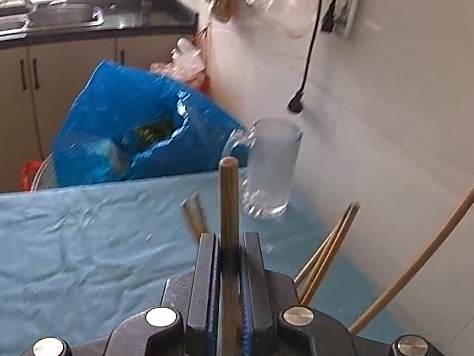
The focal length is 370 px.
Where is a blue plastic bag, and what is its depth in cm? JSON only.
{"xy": [95, 144], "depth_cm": 82.6}
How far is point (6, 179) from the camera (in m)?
1.491
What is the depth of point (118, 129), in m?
0.879
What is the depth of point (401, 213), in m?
0.574
